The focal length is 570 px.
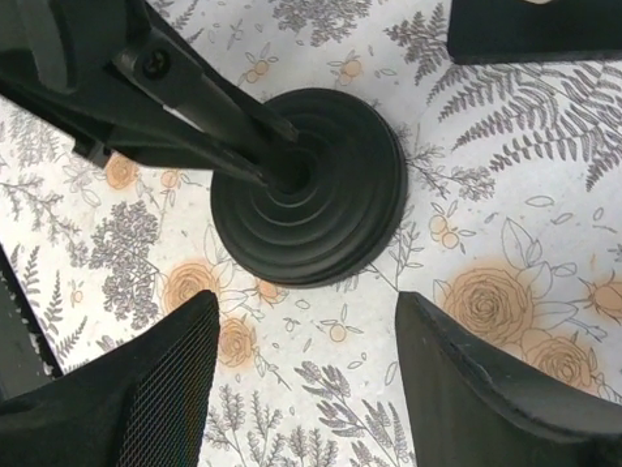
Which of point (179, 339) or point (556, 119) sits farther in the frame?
point (556, 119)

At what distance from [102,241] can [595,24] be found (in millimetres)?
315

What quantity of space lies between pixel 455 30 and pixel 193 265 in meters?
0.20

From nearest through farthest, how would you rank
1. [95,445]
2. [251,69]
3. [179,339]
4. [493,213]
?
[95,445], [179,339], [493,213], [251,69]

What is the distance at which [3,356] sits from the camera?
0.40 m

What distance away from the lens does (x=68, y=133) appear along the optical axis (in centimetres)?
26.1

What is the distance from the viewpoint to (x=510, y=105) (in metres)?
0.28

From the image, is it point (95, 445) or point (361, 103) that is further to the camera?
point (361, 103)

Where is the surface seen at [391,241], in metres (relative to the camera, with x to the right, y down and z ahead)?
(0.042, 0.005, 0.297)

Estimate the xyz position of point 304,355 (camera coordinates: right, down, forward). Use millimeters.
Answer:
(-4, 66, 305)

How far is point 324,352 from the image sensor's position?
11.84 inches

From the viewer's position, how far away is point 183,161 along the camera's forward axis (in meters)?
0.27

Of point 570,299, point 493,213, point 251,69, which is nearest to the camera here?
point 570,299

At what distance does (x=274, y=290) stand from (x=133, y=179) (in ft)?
0.43

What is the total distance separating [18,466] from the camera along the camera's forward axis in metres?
0.05

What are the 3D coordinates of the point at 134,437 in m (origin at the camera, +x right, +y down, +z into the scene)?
(-0.025, 0.029, 0.078)

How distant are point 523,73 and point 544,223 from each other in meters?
0.08

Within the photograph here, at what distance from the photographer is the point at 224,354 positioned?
1.065ft

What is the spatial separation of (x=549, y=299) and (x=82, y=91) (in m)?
0.22

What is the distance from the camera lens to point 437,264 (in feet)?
0.94

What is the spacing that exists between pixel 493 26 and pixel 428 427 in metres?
0.24

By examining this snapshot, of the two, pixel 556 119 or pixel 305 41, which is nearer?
pixel 556 119

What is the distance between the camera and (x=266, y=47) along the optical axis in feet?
1.15
